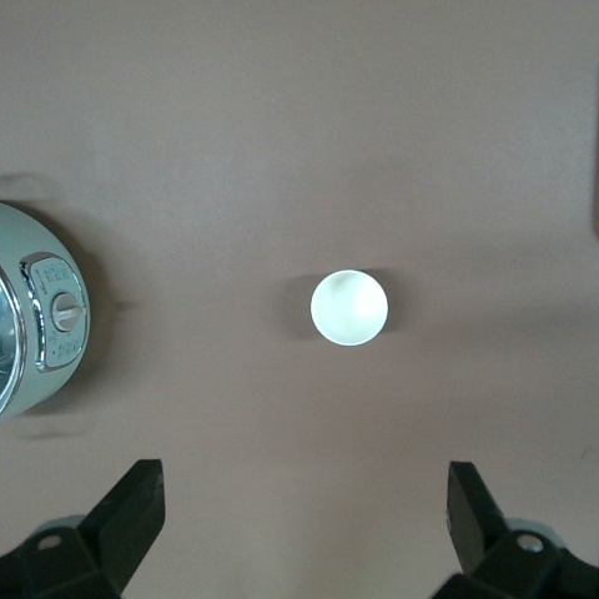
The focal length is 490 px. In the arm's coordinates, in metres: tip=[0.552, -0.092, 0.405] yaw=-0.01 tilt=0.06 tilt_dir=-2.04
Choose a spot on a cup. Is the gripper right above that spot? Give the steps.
Cup: pixel (350, 302)
Going straight down, the gripper lands at: (335, 314)
Error right in the image ≈ 0.015 m
Error up in the image ≈ 0.010 m
Image right, in the arm's axes = (cos(yaw), sin(yaw)) = (cos(-0.01), sin(-0.01)) = (1.000, -0.010)
Image up, in the arm's axes = (-sin(yaw), cos(yaw)) = (0.010, 1.000)
Move = error right × image right + error up × image up = 0.015 × (1.000, -0.010) + 0.010 × (0.010, 1.000) = (0.015, 0.010) m
Target = tip + move = (0.552, -0.092) + (0.015, 0.010) = (0.567, -0.082) m
Distance to move = √(0.015² + 0.010²) = 0.018 m
Lined up (within 0.02 m)? 0.018 < 0.02, so yes
